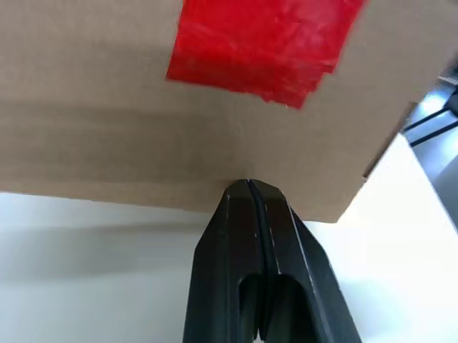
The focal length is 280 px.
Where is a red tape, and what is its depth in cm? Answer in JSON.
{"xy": [265, 46], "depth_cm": 6.8}
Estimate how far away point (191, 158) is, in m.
0.085
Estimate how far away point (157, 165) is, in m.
0.086
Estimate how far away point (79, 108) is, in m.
0.073
